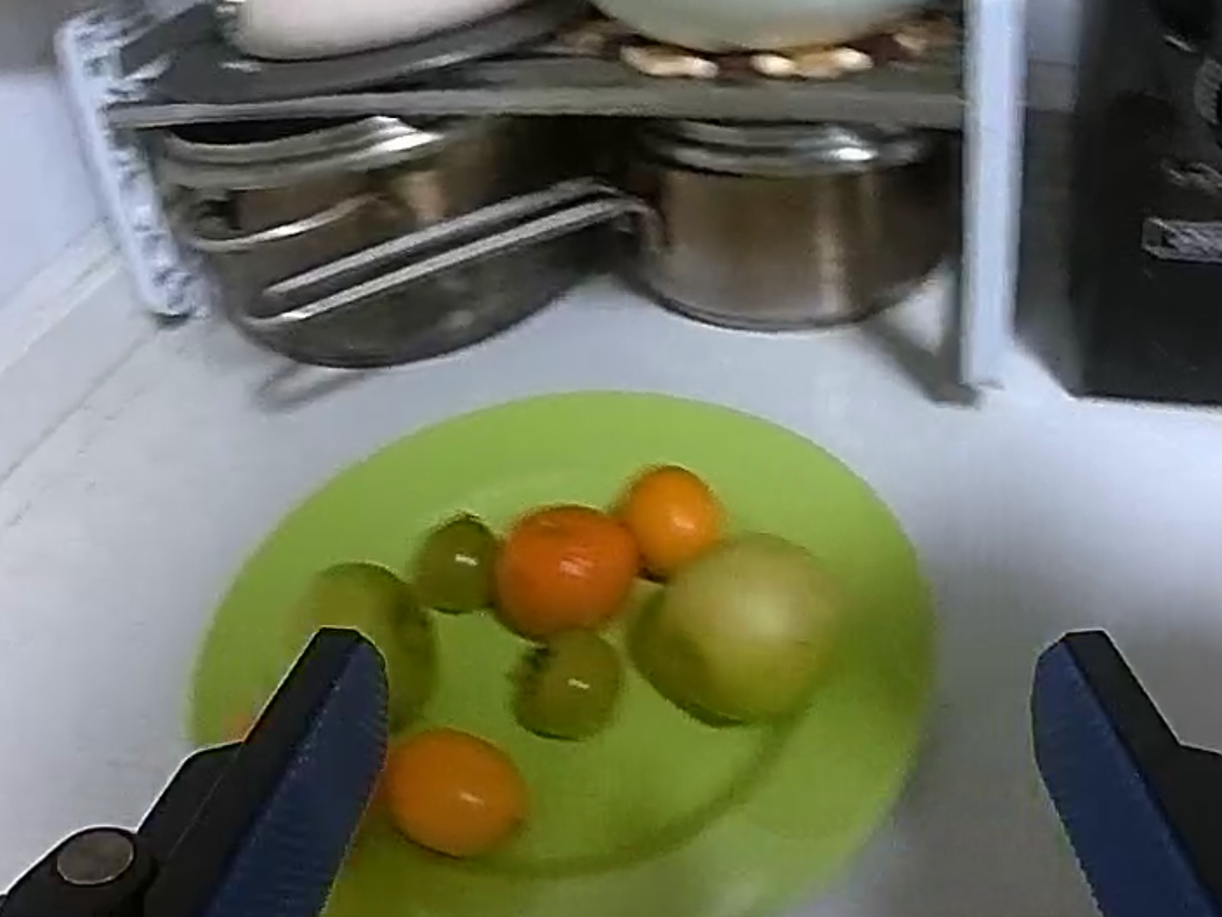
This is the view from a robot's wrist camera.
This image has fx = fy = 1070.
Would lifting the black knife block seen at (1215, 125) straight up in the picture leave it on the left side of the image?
no
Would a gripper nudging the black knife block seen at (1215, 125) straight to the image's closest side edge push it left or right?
right
